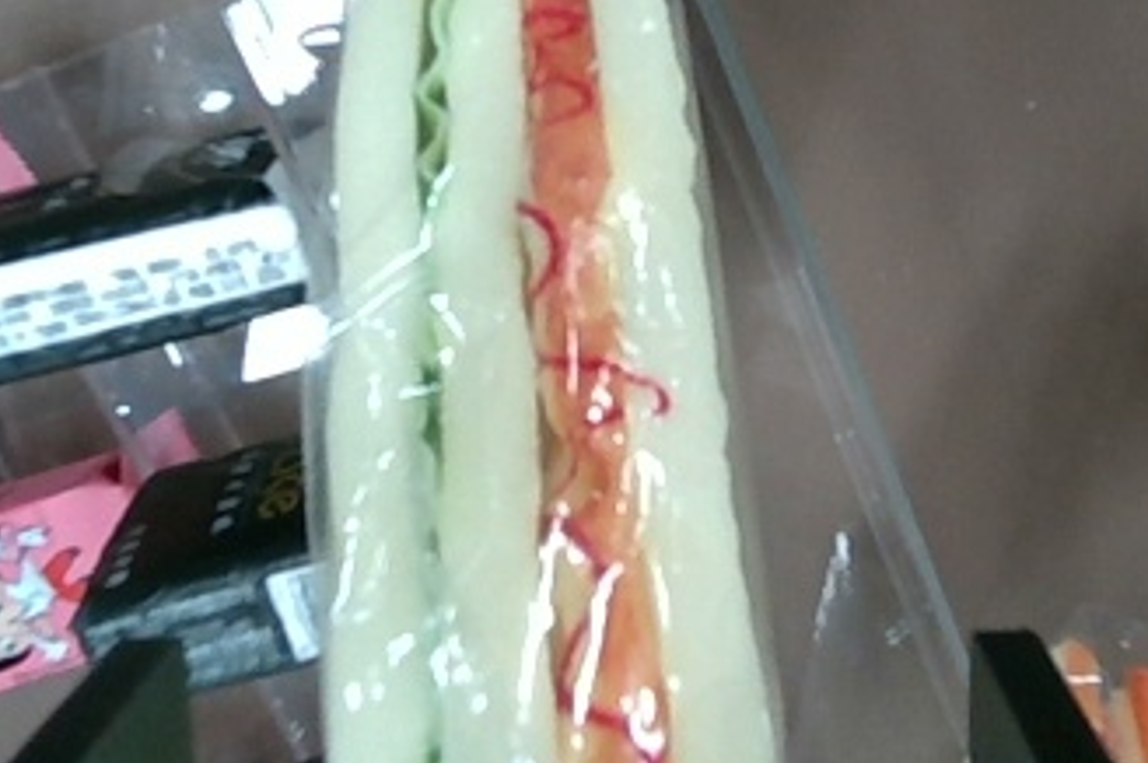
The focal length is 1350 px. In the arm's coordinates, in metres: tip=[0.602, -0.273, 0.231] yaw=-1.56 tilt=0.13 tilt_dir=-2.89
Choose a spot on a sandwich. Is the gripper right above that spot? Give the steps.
Sandwich: pixel (547, 463)
Going straight down, the gripper lands at: (592, 645)
Error right in the picture ≈ -0.006 m
Error up in the picture ≈ 0.014 m
Picture right, in the arm's axes = (cos(yaw), sin(yaw)) = (cos(-1.56), sin(-1.56)) = (0.011, -1.000)
Picture up, in the arm's axes = (-sin(yaw), cos(yaw)) = (1.000, 0.011)
Move = error right * picture right + error up * picture up = -0.006 * (0.011, -1.000) + 0.014 * (1.000, 0.011) = (0.014, 0.006) m
Target = tip + move = (0.602, -0.273) + (0.014, 0.006) = (0.616, -0.267) m
Distance to move = sqrt(0.014^2 + 0.006^2) = 0.015 m
Lined up (within 0.02 m)? 0.015 < 0.02, so yes
